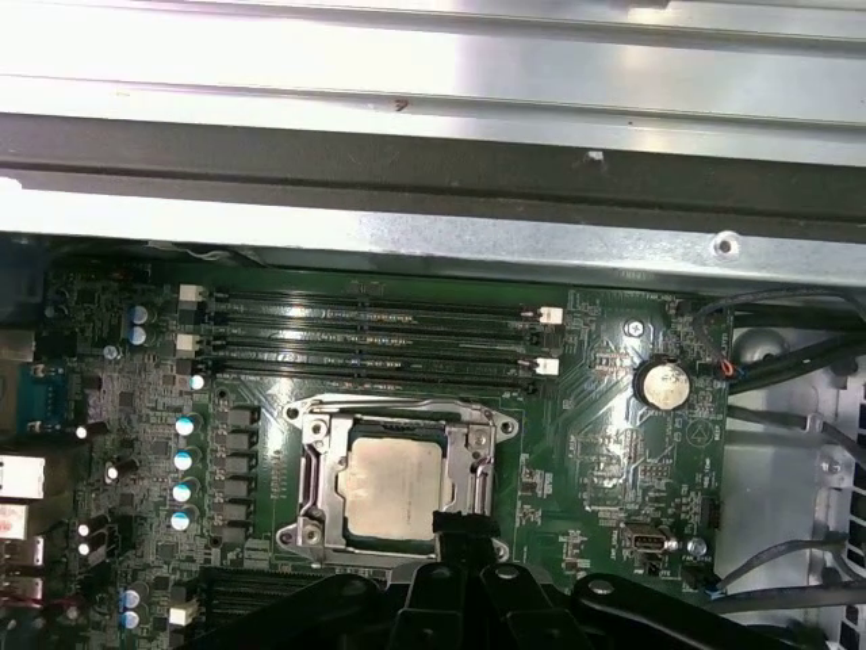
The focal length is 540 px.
Input: To pass between the cpu and the round silver battery located at (665, 383) without going around either, which side of the round silver battery located at (665, 383) should the fingers skim past, right or left?
Output: Left.
Input: Scanning this photo from bottom to top, which do you reach first, the cpu or the round silver battery located at (665, 383)?
Output: The cpu.
Input: Counting pixel rows from the top of the image, which of the round silver battery located at (665, 383) or the cpu has the lower row index?
Output: The round silver battery.
Input: From the camera's view, to catch the round silver battery located at (665, 383) before it topples sideways into the cpu, put the support on its right or left side?
Output: Left.
